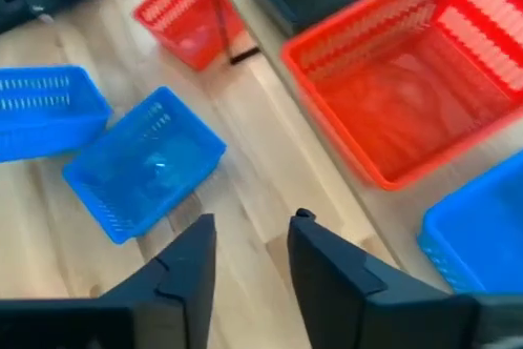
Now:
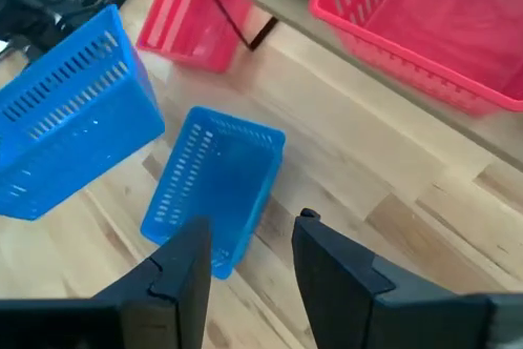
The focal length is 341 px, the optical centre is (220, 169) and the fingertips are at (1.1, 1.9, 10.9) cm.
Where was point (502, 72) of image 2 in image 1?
[397, 162]
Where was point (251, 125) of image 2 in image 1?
[204, 127]
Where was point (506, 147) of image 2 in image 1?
[378, 219]
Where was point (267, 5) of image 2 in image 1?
[255, 34]
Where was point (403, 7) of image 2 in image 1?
[353, 85]
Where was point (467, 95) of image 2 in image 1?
[362, 167]
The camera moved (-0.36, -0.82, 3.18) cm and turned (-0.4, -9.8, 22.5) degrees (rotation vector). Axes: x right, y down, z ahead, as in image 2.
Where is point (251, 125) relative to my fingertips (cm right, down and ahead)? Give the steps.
In image 1: (204, 127)
Lens distortion: small
Without the rotation = (204, 127) rotated by (0.4, 9.8, -22.5) degrees = (246, 123)
Disparity in x = 246 − 251 = -5 px, too small to triangulate
Depth by eye ≈ 34.0 cm
Right of the camera = (x − centre x) × depth / focal length = (251 − 220) × 34.0 / 341 = 3.1 cm
Down from the camera = (y − centre y) × depth / focal length = (125 − 169) × 34.0 / 341 = -4.4 cm
Offset = (right, down, depth) − fingertips = (3.1, -4.4, 34.0) − (1.1, 1.9, 10.9) = (2.0, -6.3, 23.1) cm
Would the fingertips close on that exact spot? no
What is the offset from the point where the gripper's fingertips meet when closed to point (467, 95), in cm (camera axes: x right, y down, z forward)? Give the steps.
In image 1: (362, 167)
Lens distortion: small
Without the rotation = (362, 167) rotated by (0.4, 9.8, -22.5) degrees = (421, 93)
Disparity in x = 421 − 467 = -46 px
Pixels from centre = 421 − 220 = 201 px
Depth = (focal length × move right − pixels from centre × move ahead) / disparity = (341 × (-0.36) − 201 × 3.18) / (-46) = (-122.76 − 639.18) / (-46) = -761.94 / (-46) = 16.6 cm
Right of the camera ≈ 12.2 cm
Down from the camera ≈ -3.6 cm
Offset = (right, down, depth) − fingertips = (12.2, -3.6, 16.6) − (1.1, 1.9, 10.9) = (11.1, -5.5, 5.7) cm
Would the fingertips close on that exact spot? no
